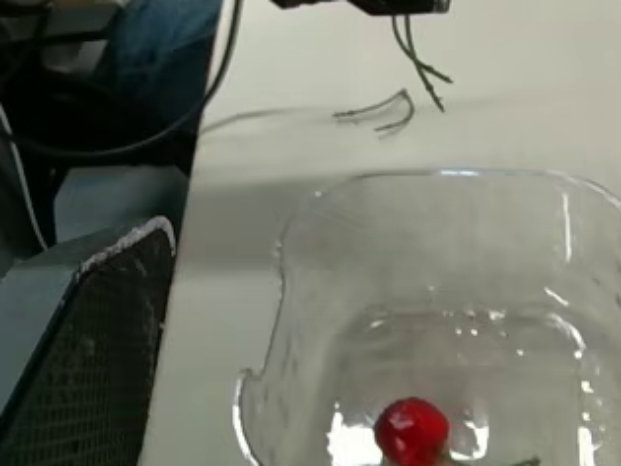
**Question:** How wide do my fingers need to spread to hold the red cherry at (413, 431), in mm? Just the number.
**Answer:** 29

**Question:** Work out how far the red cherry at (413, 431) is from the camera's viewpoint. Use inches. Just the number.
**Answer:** 12.4

